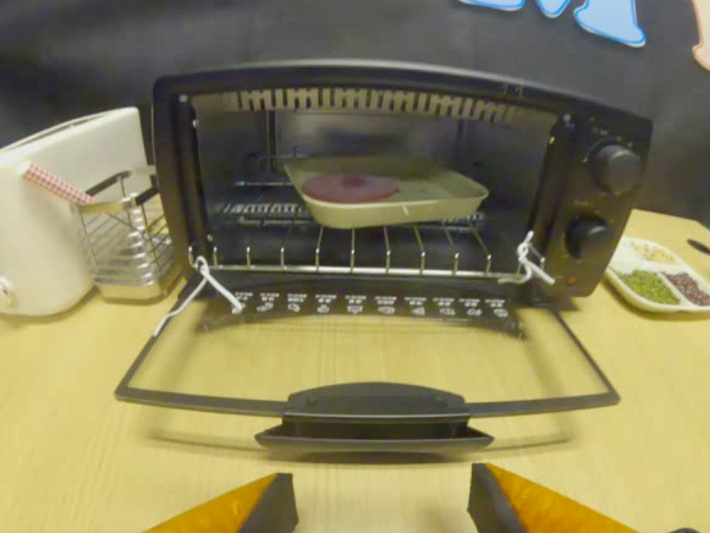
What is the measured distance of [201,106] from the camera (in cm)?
23.3

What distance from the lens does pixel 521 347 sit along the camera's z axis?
0.893 feet

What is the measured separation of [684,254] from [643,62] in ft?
1.28

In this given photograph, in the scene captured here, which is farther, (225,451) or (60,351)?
(60,351)

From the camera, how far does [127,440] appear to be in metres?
0.20

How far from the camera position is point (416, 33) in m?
0.46

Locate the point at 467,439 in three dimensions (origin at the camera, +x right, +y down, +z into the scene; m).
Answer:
(0.057, 0.099, 0.174)

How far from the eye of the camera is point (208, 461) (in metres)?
0.19

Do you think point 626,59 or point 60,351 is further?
point 626,59

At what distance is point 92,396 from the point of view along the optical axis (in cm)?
22.6

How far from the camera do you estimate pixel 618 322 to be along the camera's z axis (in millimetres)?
306

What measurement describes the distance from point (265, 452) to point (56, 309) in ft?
0.88

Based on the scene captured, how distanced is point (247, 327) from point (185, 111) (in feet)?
0.62

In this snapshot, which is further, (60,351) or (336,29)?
(336,29)

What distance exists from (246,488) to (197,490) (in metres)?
0.09

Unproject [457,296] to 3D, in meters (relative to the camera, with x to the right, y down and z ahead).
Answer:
(0.084, 0.027, 0.309)

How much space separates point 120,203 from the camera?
0.26m

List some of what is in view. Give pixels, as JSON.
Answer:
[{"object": "toaster", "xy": [34, 214]}, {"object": "oven", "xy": [395, 177]}]
